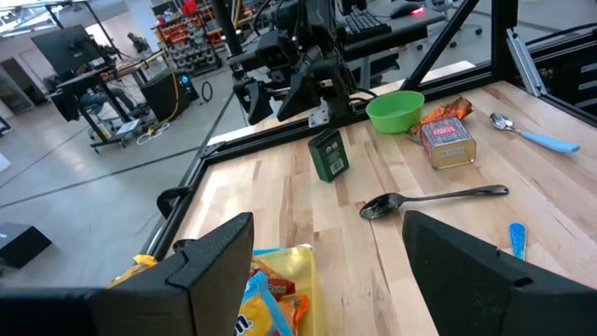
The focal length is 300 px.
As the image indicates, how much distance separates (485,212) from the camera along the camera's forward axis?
39.2 centimetres

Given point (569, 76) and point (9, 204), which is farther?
point (9, 204)

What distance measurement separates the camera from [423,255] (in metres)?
0.092

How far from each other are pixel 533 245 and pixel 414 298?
14.7 centimetres

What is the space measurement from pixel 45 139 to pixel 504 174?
23.283 ft

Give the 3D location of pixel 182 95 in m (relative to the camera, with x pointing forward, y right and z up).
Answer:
(4.922, -1.945, 1.226)

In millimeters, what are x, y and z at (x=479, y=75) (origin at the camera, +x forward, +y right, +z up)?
(675, 403, 215)

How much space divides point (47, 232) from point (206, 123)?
2045 mm

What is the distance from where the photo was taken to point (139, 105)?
4.972m

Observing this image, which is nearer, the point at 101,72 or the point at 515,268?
the point at 515,268

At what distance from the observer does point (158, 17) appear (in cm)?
486.1

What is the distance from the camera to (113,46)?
4.409m

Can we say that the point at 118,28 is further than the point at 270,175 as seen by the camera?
Yes

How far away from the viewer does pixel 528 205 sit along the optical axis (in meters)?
0.379

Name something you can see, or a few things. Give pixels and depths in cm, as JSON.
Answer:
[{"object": "dark green box", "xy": [328, 154], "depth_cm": 53.8}]

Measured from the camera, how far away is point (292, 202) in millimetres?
546

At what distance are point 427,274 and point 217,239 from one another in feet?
0.203

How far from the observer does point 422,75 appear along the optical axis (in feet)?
2.187
